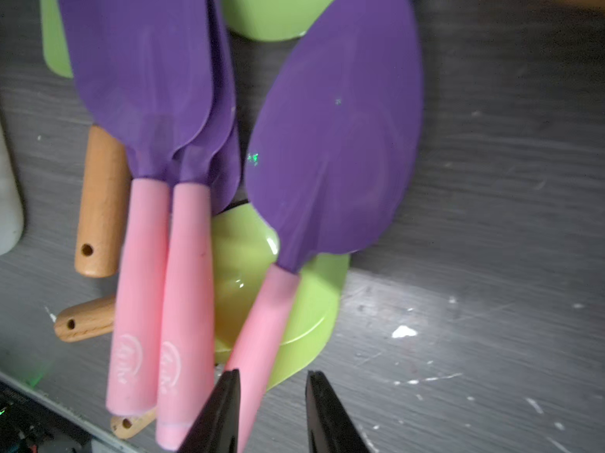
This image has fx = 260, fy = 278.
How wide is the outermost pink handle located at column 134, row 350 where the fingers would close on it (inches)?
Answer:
Roughly 0.8 in.
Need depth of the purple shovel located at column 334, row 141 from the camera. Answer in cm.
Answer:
Approximately 10.5 cm.
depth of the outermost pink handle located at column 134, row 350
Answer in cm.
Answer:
That's 11.7 cm.
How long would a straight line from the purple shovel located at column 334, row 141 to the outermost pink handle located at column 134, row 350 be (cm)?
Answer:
I get 12.1 cm.
